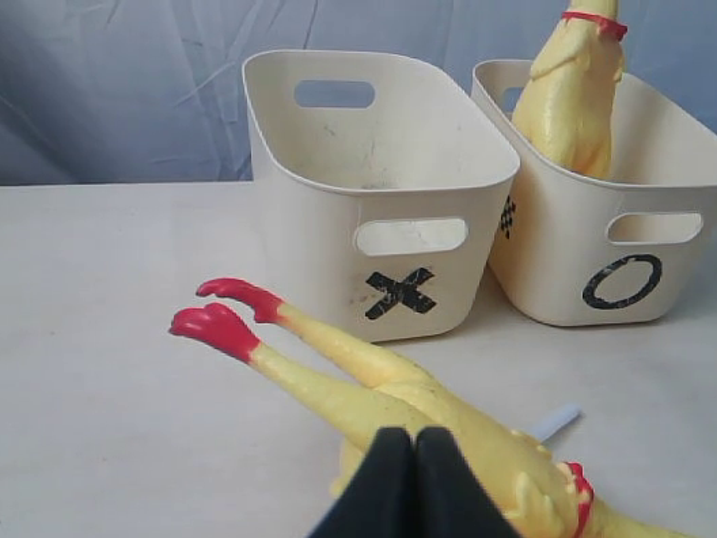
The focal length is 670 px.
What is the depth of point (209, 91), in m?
0.767
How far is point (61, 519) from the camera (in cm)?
37.8
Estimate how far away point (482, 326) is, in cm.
55.9
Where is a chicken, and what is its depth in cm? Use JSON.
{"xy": [562, 112], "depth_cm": 53.4}
